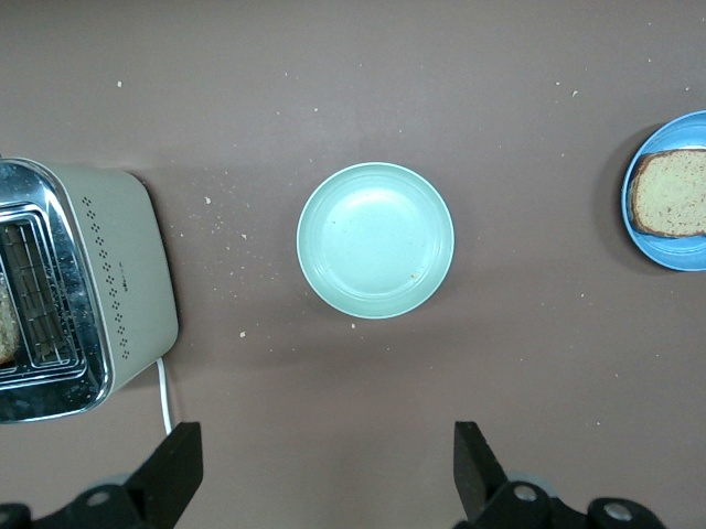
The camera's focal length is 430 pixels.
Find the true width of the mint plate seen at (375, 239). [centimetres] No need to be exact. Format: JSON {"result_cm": 20}
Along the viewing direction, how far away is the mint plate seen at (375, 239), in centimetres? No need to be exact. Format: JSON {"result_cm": 56}
